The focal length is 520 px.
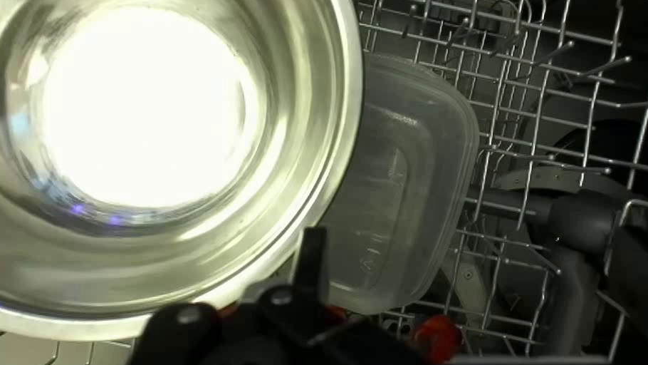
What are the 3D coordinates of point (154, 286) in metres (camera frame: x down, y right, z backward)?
(0.061, -0.100, -0.318)

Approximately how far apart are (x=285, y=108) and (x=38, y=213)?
165 mm

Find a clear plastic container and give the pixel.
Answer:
(399,184)

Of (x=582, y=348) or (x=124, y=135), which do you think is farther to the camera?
(x=582, y=348)

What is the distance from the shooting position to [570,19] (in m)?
0.477

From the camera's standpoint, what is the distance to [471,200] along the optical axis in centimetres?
45.6

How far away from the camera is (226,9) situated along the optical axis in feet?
1.150

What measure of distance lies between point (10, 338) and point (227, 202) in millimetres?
318

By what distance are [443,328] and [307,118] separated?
0.781 ft

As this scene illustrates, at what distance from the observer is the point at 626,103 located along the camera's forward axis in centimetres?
45.2

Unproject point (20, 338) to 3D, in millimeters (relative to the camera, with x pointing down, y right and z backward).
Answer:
(154, -296, -538)

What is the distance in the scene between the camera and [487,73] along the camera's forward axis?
19.01 inches

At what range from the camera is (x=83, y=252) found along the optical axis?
332 millimetres

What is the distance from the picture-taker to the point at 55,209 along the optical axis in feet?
1.141

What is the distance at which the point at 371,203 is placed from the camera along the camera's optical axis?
43.9 cm

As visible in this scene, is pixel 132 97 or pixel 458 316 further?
pixel 458 316

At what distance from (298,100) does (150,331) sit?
0.250 metres

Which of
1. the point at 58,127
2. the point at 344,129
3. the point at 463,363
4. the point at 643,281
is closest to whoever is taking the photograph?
the point at 463,363
